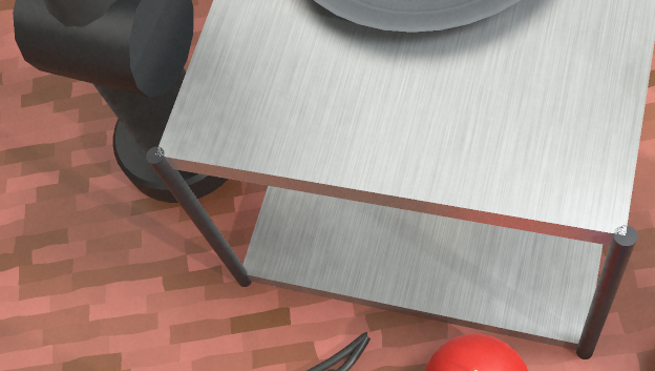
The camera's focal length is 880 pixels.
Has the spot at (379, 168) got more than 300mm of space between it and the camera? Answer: yes
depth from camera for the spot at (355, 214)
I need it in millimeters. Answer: 730mm
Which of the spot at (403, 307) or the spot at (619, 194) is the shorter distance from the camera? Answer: the spot at (619, 194)
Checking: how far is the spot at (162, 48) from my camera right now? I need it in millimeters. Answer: 628mm
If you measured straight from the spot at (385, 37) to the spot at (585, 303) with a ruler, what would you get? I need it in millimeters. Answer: 266mm
